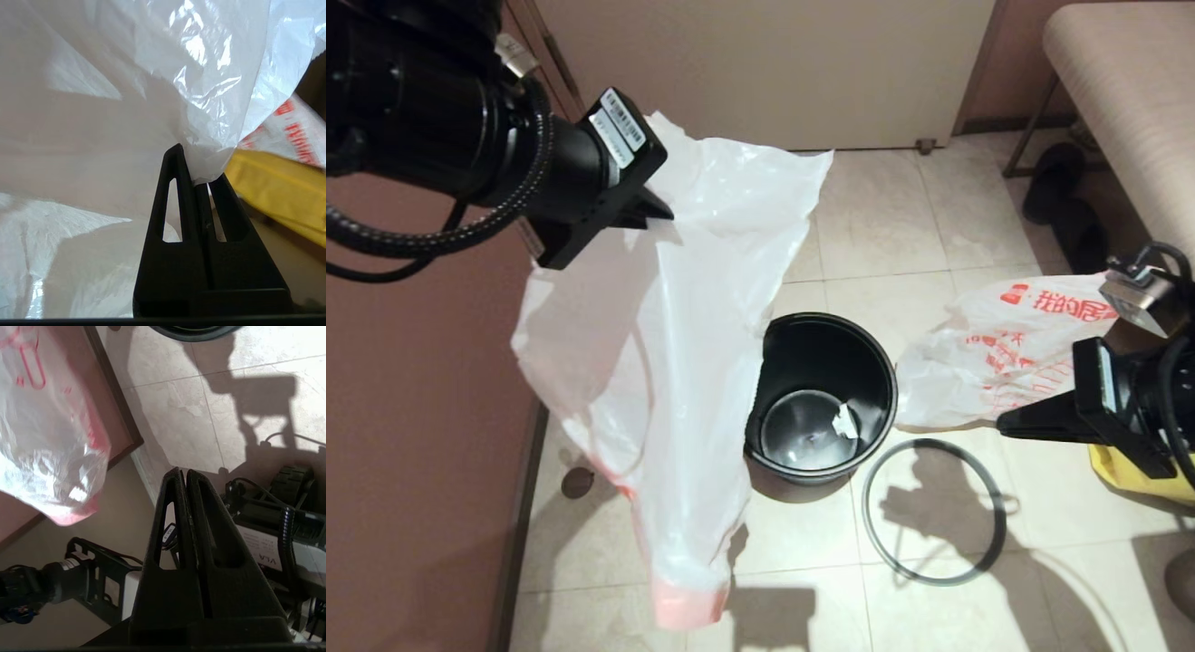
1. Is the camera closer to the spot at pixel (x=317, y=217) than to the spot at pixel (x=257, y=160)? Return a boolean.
true
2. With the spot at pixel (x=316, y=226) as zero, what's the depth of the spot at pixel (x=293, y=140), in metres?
-0.182 m
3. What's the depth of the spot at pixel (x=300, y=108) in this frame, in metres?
0.549 m
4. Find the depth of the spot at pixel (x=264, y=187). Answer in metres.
0.844 m
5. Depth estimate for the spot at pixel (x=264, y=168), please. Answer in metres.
0.839 m
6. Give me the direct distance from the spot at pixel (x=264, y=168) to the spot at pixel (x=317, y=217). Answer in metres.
0.190 m
